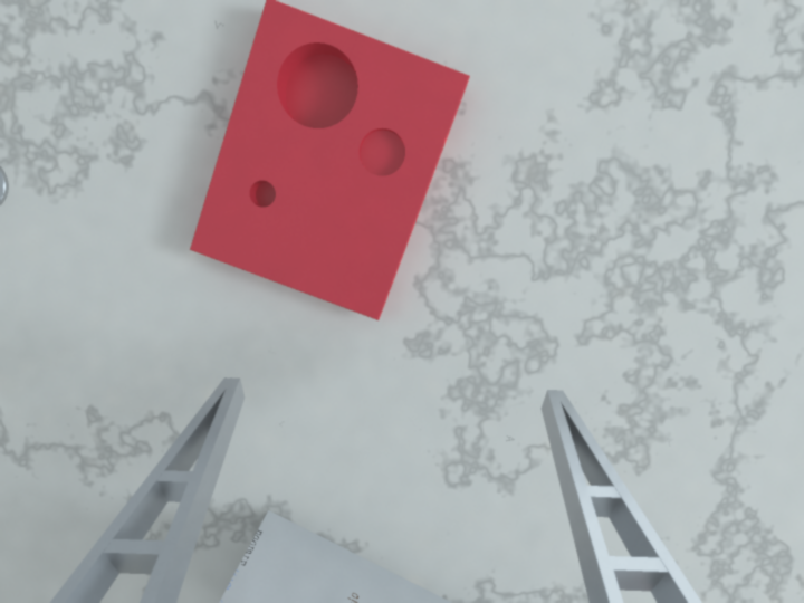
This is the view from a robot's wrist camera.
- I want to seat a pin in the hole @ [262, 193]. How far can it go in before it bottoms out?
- 6 millimeters.
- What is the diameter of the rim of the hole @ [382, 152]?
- 15 millimeters.
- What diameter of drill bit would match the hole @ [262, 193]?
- 9 millimeters.
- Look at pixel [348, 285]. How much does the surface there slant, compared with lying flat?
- 0 deg.
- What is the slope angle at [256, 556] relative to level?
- 90 deg.
